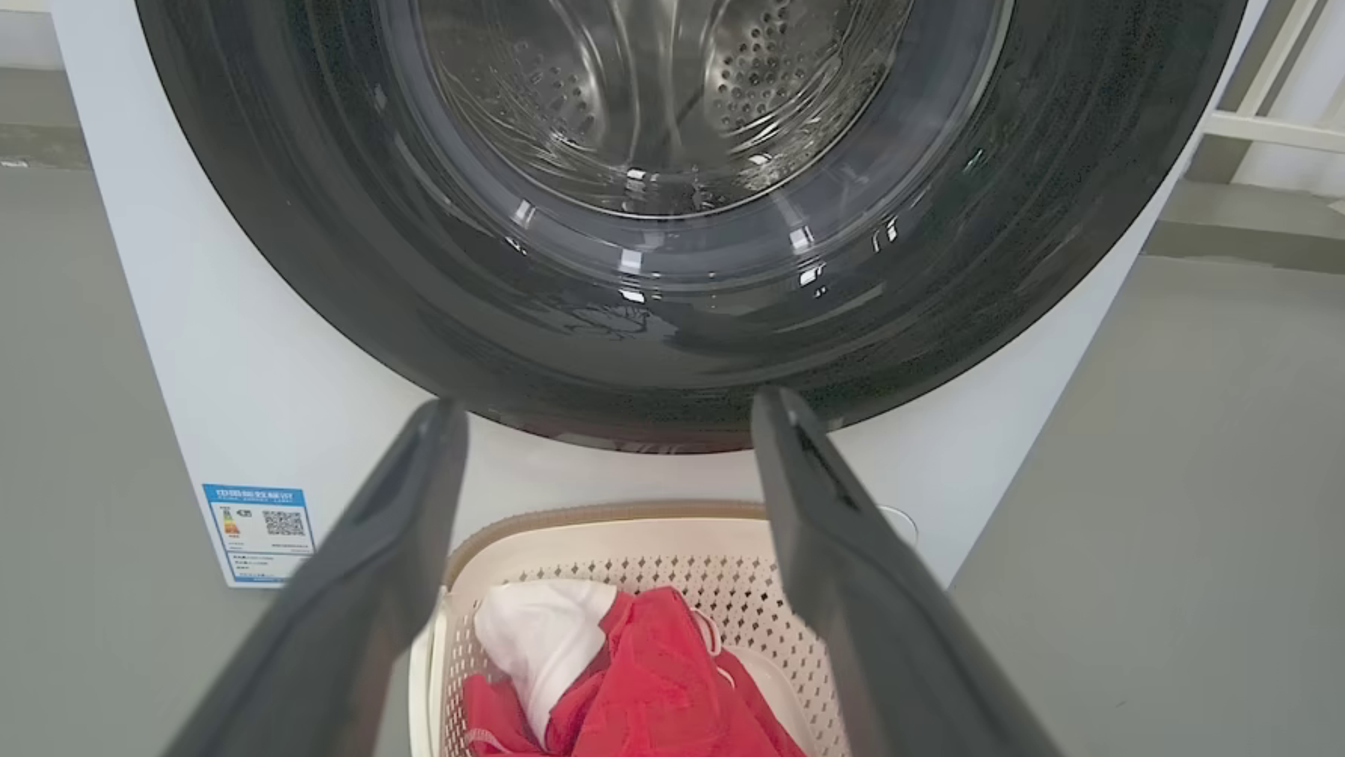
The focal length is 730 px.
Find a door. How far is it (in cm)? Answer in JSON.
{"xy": [692, 332], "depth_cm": 40.7}
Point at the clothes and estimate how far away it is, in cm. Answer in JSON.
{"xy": [647, 756], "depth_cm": 35.6}
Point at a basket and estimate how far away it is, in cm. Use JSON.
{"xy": [709, 552], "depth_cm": 51.2}
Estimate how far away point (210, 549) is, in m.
0.553
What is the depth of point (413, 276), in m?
0.373
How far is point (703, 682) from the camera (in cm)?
36.8
